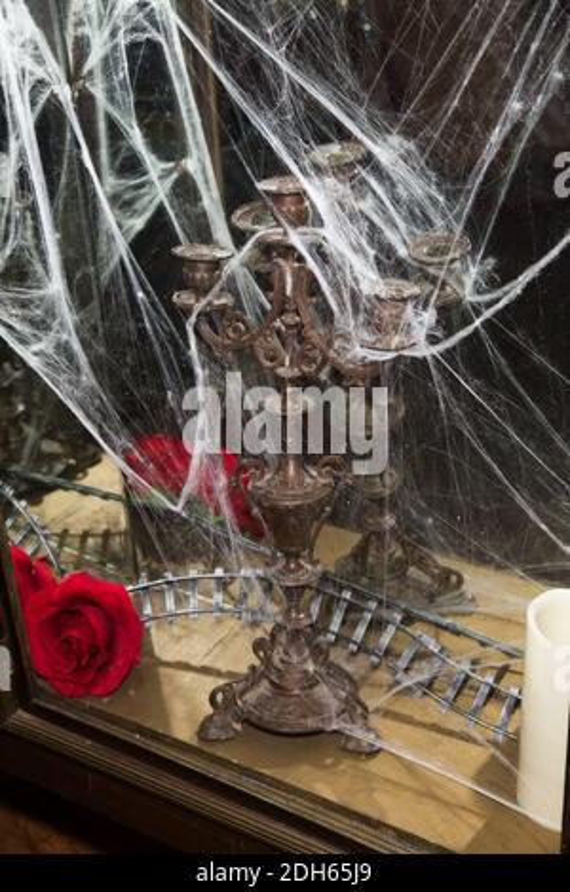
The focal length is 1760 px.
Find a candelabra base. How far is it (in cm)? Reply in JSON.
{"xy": [291, 695], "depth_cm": 126.9}
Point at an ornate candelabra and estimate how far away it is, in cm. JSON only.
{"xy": [299, 481], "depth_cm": 120.4}
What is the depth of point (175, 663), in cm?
132.6
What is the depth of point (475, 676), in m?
1.231
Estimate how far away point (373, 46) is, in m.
1.083
